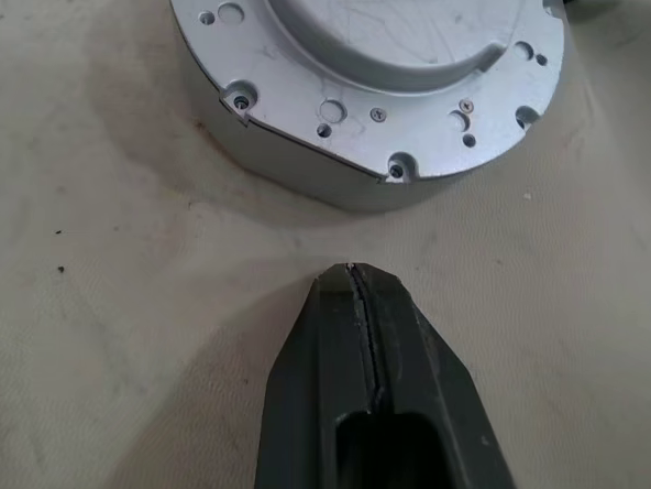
**Question:** Report the depth value at point x=586, y=0. In cm, please. Digits only.
**Answer:** 16.4

**Question:** Is point x=79, y=86 out past 4 cm from the camera? Write 1 for yes and 0 for no.
**Answer:** 1

**Question:** Q: distance between point x=79, y=86 and point x=370, y=378 (cm)? Digits only.
**Answer:** 9.9

**Question:** How far is it from point x=515, y=294 over to point x=586, y=0 (cm)? Digits only.
**Answer:** 12.6

**Question:** Between point x=70, y=113 and point x=430, y=262, what's the distance (cm)? Digits only.
**Answer:** 9.7

**Question:** So how far away from us is point x=70, y=113 in this picture (cm)? Digits only.
**Answer:** 10.2

**Question:** From where the camera is, is point x=430, y=262 the more distant one compared to point x=370, y=378? Write 1 for yes and 0 for no.
**Answer:** 1

